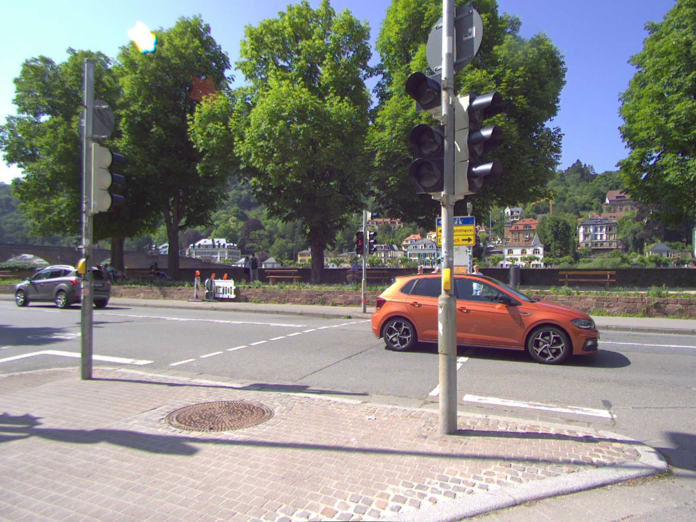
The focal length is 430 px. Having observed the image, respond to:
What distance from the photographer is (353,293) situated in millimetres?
8379

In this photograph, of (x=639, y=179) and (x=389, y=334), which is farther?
(x=639, y=179)

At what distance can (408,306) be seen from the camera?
7.87 meters

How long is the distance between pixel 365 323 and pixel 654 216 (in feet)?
76.2

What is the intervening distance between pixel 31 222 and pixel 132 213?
7278 millimetres

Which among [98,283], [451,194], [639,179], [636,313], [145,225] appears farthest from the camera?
[145,225]

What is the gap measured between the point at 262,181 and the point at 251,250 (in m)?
6.54

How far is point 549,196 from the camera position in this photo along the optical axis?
761 inches

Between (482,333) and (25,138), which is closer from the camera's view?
(482,333)

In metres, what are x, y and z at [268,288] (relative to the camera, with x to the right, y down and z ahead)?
(-3.76, 1.24, 20.28)

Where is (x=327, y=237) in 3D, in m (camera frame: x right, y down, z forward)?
(-1.22, -1.32, 25.41)

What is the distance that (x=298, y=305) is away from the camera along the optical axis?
1709 centimetres

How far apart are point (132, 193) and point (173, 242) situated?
626 cm

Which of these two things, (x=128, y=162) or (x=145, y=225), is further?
(x=145, y=225)

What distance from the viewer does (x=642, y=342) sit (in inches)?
334

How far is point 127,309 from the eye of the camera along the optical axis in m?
16.0

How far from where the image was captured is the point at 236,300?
1971 centimetres

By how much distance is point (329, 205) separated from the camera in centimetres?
2280

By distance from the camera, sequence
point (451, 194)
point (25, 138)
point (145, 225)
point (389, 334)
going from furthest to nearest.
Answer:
1. point (145, 225)
2. point (25, 138)
3. point (389, 334)
4. point (451, 194)

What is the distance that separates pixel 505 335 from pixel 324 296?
40.8ft

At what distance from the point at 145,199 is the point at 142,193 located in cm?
357

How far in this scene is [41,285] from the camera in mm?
17527

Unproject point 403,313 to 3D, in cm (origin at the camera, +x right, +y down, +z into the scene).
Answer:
(102, 93, 789)
